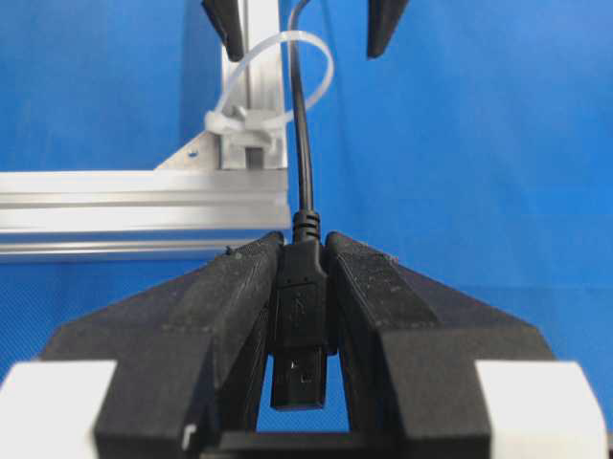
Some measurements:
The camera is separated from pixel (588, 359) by 26.5 centimetres.
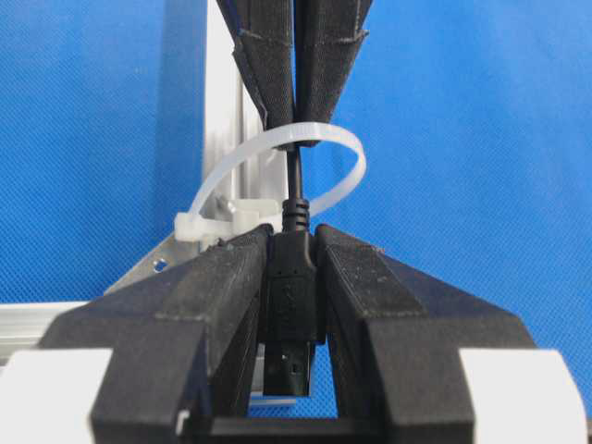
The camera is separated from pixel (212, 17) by 23.8 centimetres.
